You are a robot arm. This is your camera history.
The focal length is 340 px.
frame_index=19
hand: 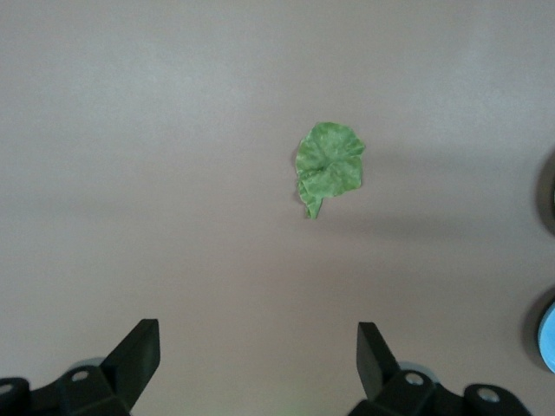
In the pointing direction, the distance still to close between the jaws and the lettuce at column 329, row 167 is 35.3 cm.
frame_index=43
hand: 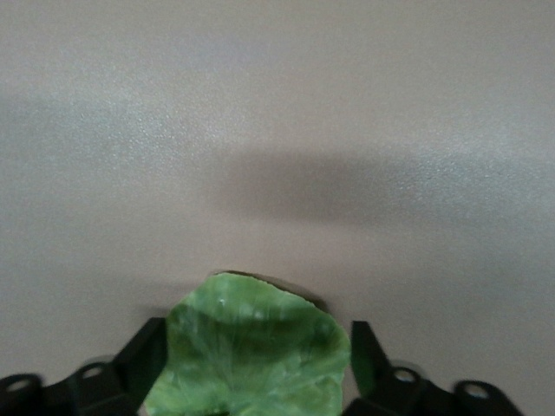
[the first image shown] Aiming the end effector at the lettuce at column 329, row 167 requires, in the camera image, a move up.
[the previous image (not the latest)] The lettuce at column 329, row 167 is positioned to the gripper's right.
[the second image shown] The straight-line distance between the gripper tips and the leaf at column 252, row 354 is 1.4 cm.
